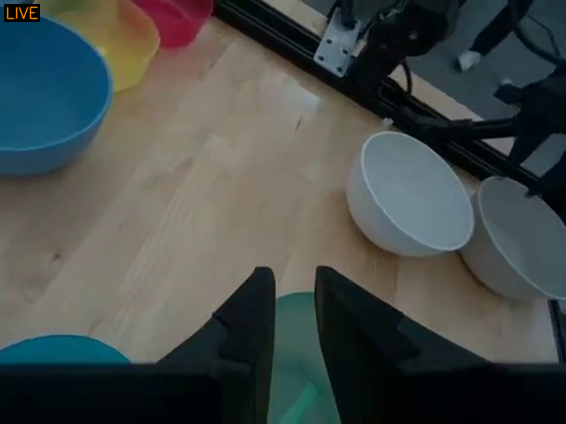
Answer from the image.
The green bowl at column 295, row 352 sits 10in from the gripper's fingertips.
